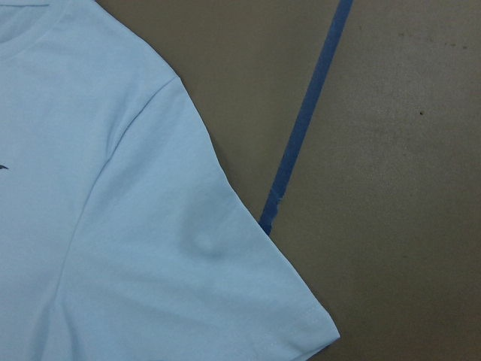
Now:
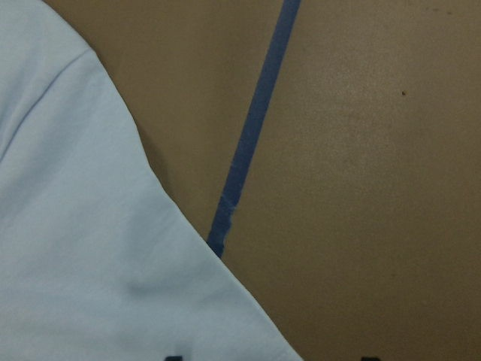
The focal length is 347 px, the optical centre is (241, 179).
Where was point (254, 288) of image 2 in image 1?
[293, 259]
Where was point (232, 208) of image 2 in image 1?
[279, 199]
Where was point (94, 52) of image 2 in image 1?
[179, 78]
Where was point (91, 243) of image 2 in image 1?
[174, 219]
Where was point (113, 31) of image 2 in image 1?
[193, 61]
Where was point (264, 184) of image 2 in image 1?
[304, 181]
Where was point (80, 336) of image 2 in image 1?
[165, 285]
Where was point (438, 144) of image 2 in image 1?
[448, 154]
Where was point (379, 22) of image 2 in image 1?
[405, 55]
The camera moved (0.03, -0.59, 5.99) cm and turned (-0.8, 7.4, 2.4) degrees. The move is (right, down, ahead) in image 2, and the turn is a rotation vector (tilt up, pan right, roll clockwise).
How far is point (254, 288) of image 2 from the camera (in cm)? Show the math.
Match in image 1: (293, 259)
Lens distortion: small
Without the rotation = (293, 259) rotated by (0.8, -7.4, -2.4) degrees = (251, 252)
Disparity in y = 252 - 288 = -36 px
Pixels from centre = 252 - 179 = 73 px
Depth = (focal length * move down - pixels from centre * move ahead) / disparity = (347 * (-0.59) - 73 * 5.99) / (-36) = (-204.73 - 437.27) / (-36) = -642 / (-36) = 17.8 cm
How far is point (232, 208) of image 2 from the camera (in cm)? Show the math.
Match in image 1: (279, 199)
Lens distortion: small
Without the rotation = (279, 199) rotated by (0.8, -7.4, -2.4) degrees = (235, 193)
Disparity in y = 193 - 208 = -15 px
Pixels from centre = 193 - 179 = 14 px
Depth = (focal length * move down - pixels from centre * move ahead) / disparity = (347 * (-0.59) - 14 * 5.99) / (-15) = (-204.73 - 83.86) / (-15) = -288.59 / (-15) = 19.2 cm
